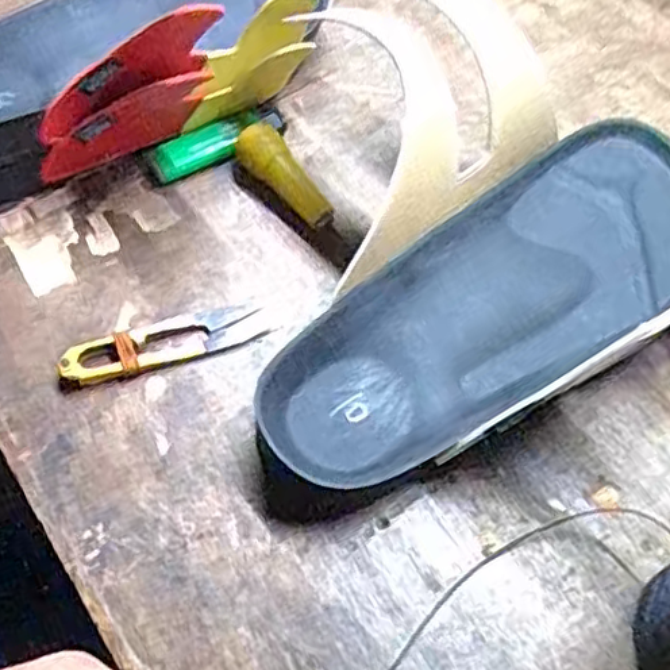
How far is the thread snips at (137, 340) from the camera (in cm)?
38.8
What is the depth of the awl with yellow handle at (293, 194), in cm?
42.2
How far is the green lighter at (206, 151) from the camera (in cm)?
44.8
